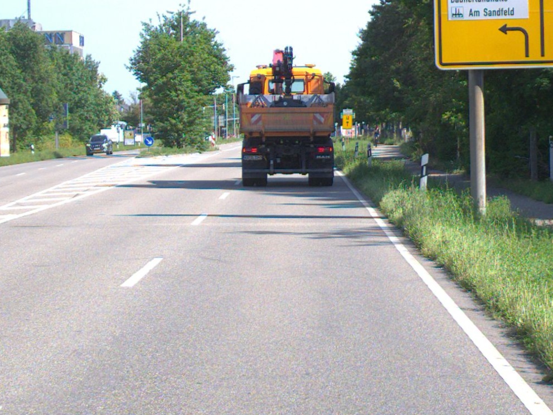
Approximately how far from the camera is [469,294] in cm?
1731

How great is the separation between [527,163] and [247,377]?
40046mm

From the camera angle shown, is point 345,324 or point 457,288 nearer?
point 345,324

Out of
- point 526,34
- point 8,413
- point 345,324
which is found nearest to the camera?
point 8,413

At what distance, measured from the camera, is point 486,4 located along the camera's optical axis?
3152 cm

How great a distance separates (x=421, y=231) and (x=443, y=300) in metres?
10.3

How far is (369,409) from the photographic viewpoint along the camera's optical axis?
33.9ft

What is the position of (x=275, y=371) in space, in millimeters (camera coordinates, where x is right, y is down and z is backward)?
(-6, 1009, -11901)

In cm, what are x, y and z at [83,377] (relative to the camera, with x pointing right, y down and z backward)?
(-116, 101, -1151)

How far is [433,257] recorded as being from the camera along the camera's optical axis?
2224 cm

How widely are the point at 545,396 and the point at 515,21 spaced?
69.9 feet

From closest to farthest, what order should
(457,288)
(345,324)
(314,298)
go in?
(345,324) < (314,298) < (457,288)

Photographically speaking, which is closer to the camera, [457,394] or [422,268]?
[457,394]

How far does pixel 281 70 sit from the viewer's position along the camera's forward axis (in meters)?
55.2

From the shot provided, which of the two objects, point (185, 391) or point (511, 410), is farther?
point (185, 391)

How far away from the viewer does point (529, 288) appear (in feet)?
50.3

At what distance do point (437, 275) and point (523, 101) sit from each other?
31.5 m

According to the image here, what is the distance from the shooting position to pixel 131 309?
51.9 feet

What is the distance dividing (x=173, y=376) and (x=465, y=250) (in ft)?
31.5

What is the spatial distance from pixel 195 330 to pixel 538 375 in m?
3.45

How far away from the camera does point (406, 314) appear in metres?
15.5

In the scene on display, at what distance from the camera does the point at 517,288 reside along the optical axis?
50.9ft

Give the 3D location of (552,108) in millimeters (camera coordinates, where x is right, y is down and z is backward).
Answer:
(7300, -2607, -50411)
